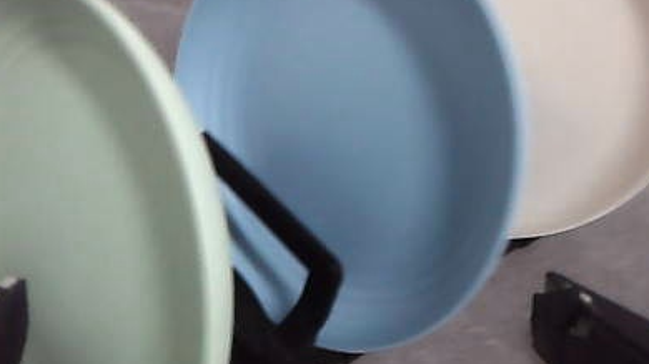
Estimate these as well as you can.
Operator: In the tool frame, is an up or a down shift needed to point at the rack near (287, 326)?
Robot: For pointing at the rack near (287, 326), the required vertical shift in gripper coordinates is down.
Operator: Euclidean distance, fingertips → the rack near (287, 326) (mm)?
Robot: Estimated at 228 mm.
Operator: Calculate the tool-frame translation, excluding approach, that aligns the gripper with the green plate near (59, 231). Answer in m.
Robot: Move 0.086 m to the left and 0.059 m down.
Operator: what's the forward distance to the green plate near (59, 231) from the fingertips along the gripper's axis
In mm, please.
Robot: Roughly 145 mm.
